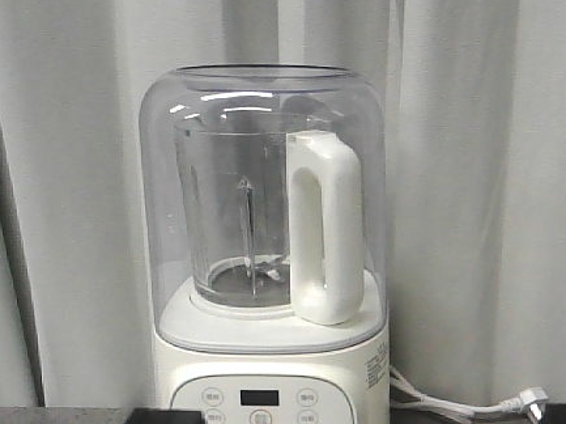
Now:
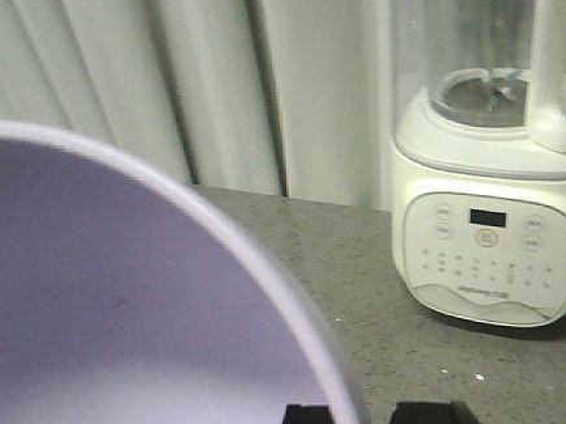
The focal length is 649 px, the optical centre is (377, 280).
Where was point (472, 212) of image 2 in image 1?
[243, 393]
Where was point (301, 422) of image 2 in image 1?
out of view
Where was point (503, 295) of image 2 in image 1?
out of view
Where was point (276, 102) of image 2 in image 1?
[28, 300]
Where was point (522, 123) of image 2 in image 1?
[288, 301]
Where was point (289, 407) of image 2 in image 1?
out of view
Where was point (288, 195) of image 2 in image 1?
[44, 402]
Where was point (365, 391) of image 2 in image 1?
out of view
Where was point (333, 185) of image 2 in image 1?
[99, 384]
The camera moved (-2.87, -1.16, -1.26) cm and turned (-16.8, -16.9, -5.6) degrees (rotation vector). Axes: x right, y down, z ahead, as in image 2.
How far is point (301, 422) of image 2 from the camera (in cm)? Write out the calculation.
In image 1: out of view, so can't triangulate
Depth by eye ≈ 10.6 cm
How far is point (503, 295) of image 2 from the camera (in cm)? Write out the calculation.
In image 1: out of view, so can't triangulate
Depth by eye ≈ 56.5 cm
